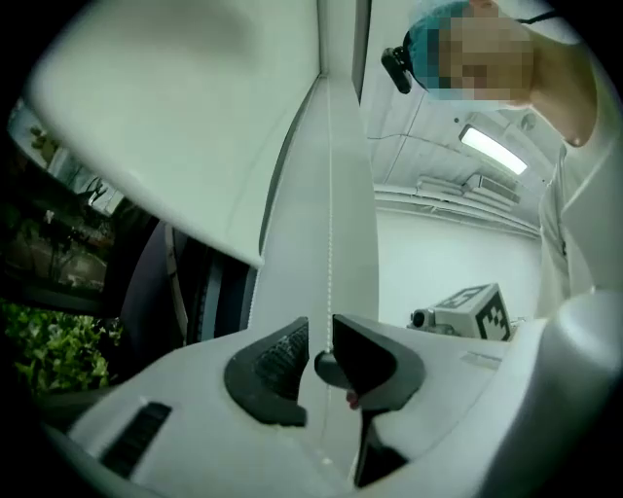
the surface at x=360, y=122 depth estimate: 395 mm.
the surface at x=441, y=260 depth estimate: 1654 mm.
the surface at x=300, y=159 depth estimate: 353 mm.
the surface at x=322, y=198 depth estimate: 307 mm.
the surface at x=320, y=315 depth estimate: 236 mm.
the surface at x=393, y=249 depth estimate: 1750 mm.
